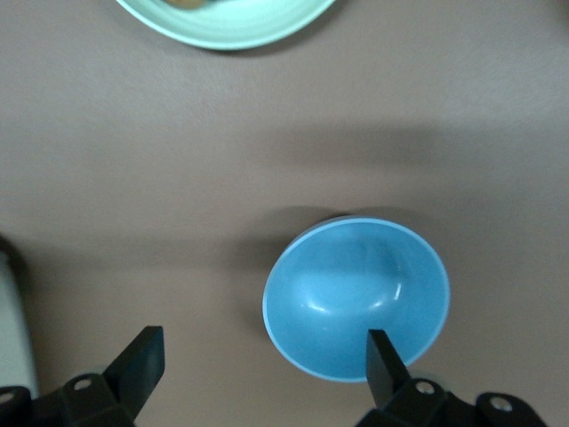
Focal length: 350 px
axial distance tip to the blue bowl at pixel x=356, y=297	13.5 cm
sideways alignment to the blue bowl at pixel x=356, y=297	right: 7.0 cm
